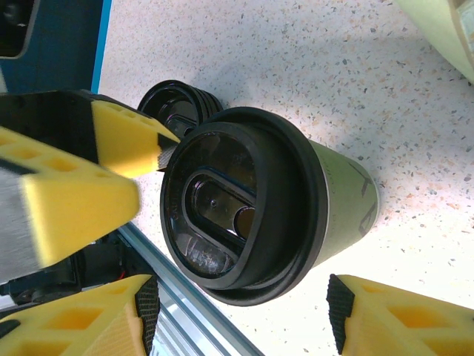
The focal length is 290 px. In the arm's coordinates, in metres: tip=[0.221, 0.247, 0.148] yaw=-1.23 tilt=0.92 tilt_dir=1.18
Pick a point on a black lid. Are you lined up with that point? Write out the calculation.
Black lid: pixel (180, 105)
Where the gripper would land if lowered vertically: (292, 274)
Error right in the image ~ -0.177 m
Error up in the image ~ 0.132 m
Image right, in the arm's axes = (cos(yaw), sin(yaw)) = (cos(-1.23), sin(-1.23)) = (0.334, -0.942)
Image up, in the arm's axes = (-sin(yaw), cos(yaw)) = (0.942, 0.334)
Move = error right * image right + error up * image up = -0.177 * (0.334, -0.942) + 0.132 * (0.942, 0.334) = (0.065, 0.211) m
Target = tip + move = (0.221, 0.247) + (0.065, 0.211) = (0.286, 0.458) m
Distance to move = sqrt(0.065**2 + 0.211**2) = 0.221 m
Lined up (within 0.02 m)? 0.221 >= 0.02, so no
